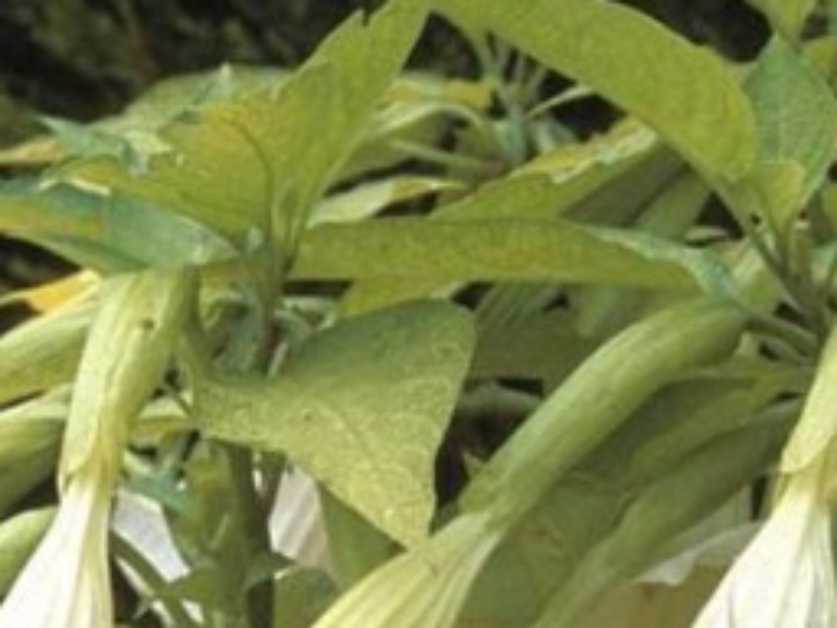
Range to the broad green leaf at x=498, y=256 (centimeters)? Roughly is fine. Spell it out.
One hundred nine centimetres
